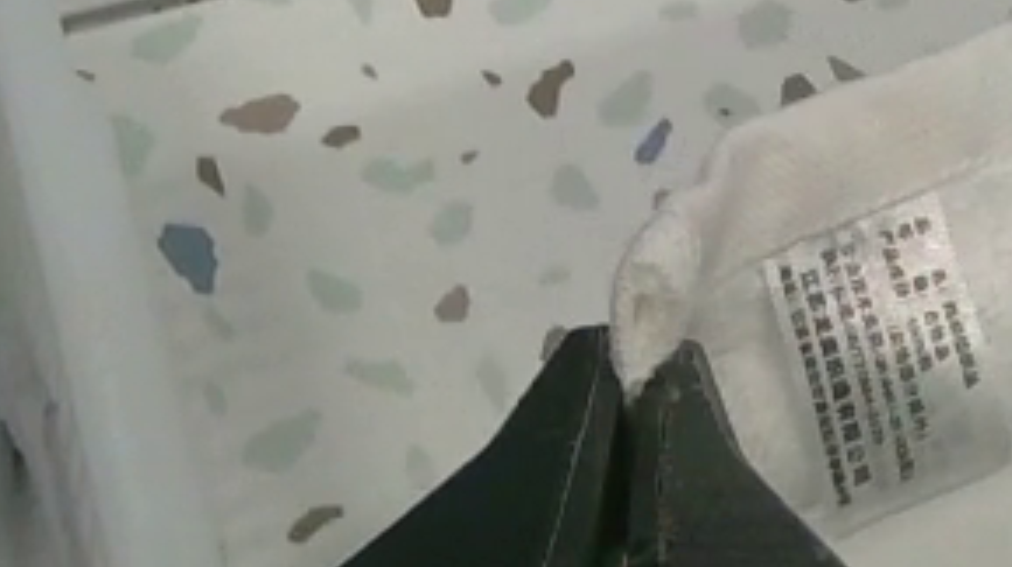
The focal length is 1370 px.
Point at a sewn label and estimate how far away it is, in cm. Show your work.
Location: (870, 299)
Opposite edges: (849, 225), (921, 500)
Span in the image = sqrt((921 - 849)^2 + (500 - 225)^2) = 284 px
Real span: about 3.2 cm
Distance = focal length * real span / span in the image = 1370 * 3.2 / 284 = 15.4 cm
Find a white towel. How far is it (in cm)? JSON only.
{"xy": [992, 264], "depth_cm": 15.7}
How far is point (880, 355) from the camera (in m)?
0.15
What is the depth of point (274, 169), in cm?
37.2
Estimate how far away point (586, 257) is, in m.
0.38
